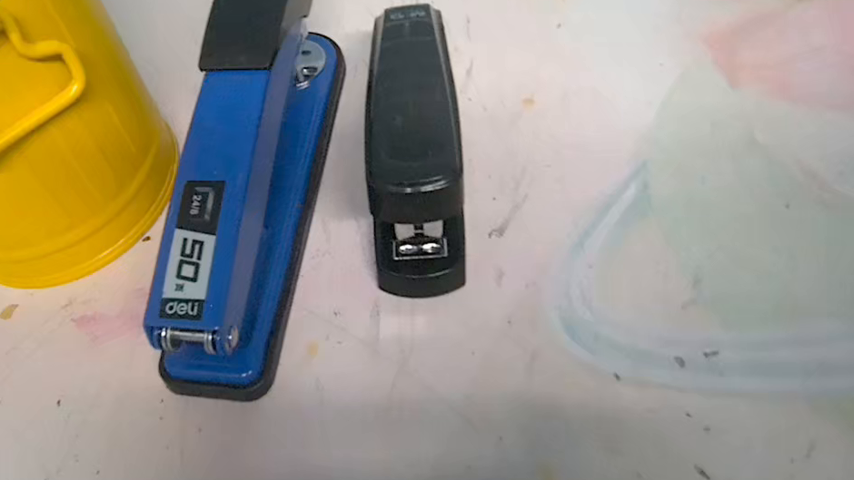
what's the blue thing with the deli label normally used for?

It's used to fasten sheets of paper together with metal staples.

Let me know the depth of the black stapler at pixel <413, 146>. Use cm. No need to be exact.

Approximately 18 centimeters.

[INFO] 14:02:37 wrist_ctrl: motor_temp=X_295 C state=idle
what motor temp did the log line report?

X_295 C

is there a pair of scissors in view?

No, no scissors.

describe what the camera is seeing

A blue stapler and a smaller black stapler lie on a pale, marked surface with part of a yellow metal container at the left.

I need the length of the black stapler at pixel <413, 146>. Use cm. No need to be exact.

About 11 centimeters, I think.

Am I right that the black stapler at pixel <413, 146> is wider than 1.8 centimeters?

Yep

